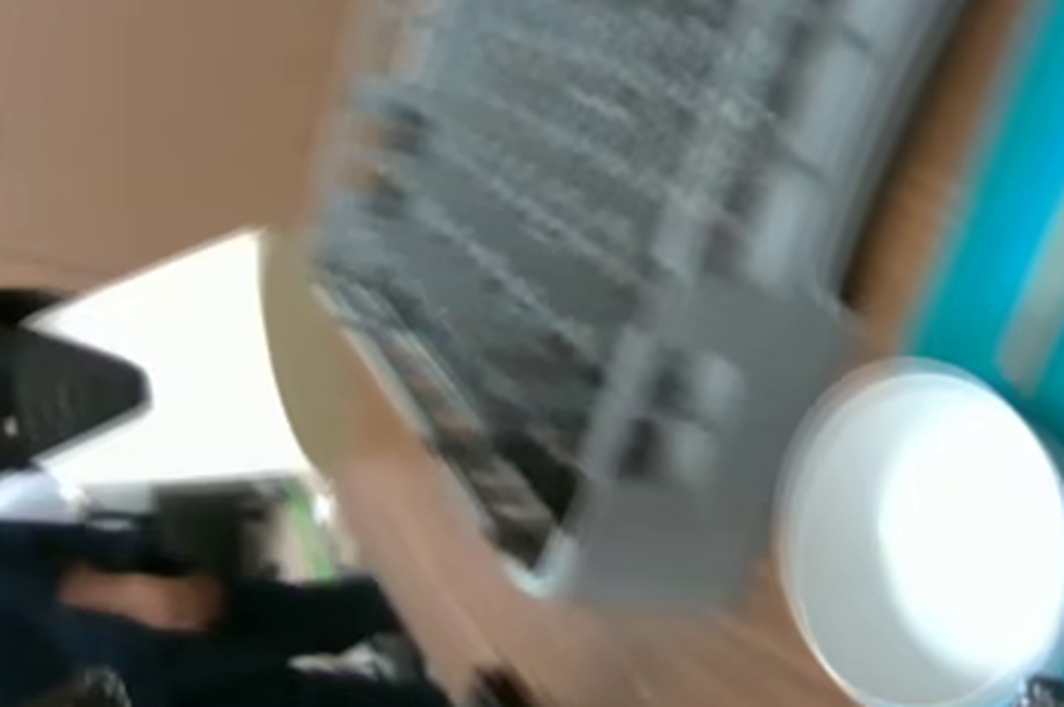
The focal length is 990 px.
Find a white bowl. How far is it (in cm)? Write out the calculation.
Pixel: (934, 504)
Opposite edges: (821, 664), (1031, 434)
Apparent size = √((1031 − 821)² + (664 − 434)²) = 311 px
Real size ≈ 11.3 cm
Depth = focal length × real size ÷ apparent size = 990 × 11.3 ÷ 311 = 36.0 cm
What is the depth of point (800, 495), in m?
0.389
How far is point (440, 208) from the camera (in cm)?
77.6
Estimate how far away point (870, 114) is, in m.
0.393
